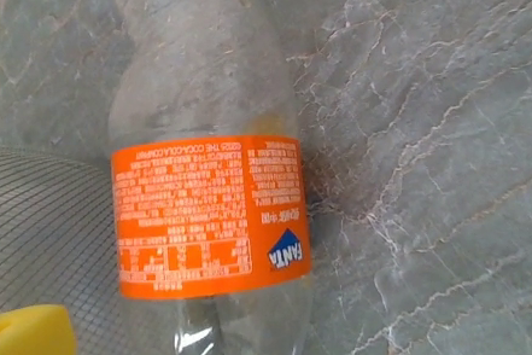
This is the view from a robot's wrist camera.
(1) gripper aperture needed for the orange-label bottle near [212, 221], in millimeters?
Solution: The orange-label bottle near [212, 221]: about 65 millimeters.
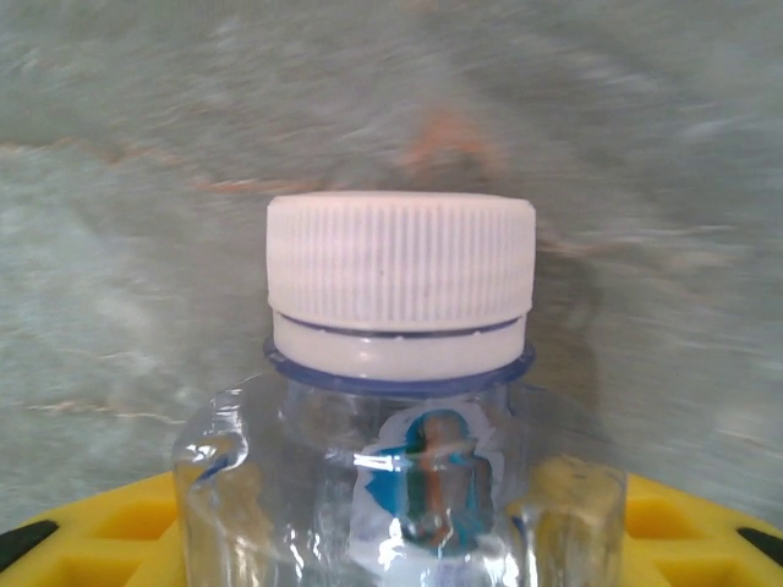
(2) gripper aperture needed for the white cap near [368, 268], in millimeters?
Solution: The white cap near [368, 268]: about 28 millimeters.
